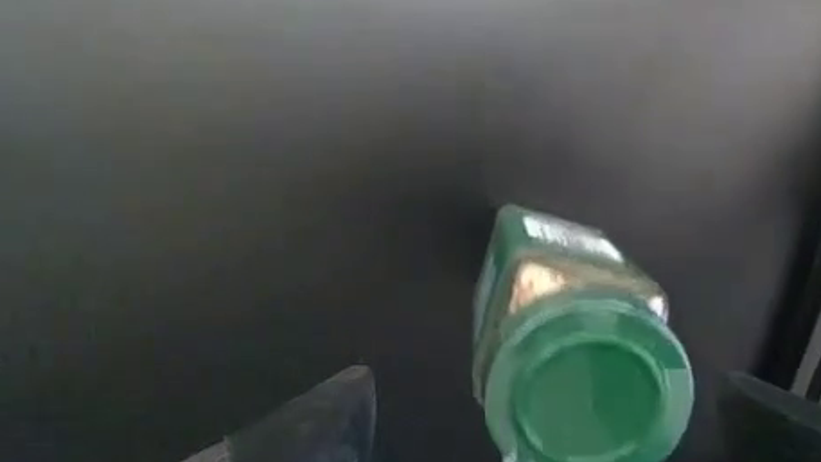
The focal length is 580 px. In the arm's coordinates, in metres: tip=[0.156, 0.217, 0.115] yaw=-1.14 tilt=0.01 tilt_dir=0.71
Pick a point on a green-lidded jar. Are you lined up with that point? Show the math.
Green-lidded jar: pixel (579, 371)
Spot straight below the gripper: (542, 350)
Offset right in the image ~ 0.009 m
Offset up in the image ~ -0.005 m
Image right, in the arm's axes = (cos(yaw), sin(yaw)) = (cos(-1.14), sin(-1.14)) = (0.418, -0.909)
Image up, in the arm's axes = (-sin(yaw), cos(yaw)) = (0.909, 0.418)
Move = offset right * image right + offset up * image up = 0.009 * (0.418, -0.909) + (-0.005) * (0.909, 0.418) = (-0.001, -0.010) m
New position = tip + move = (0.156, 0.217) + (-0.001, -0.010) = (0.155, 0.207) m
Length of the move = sqrt((-0.001)**2 + (-0.010)**2) = 0.010 m
Lined up (within 0.02 m)? 0.010 < 0.02, so yes
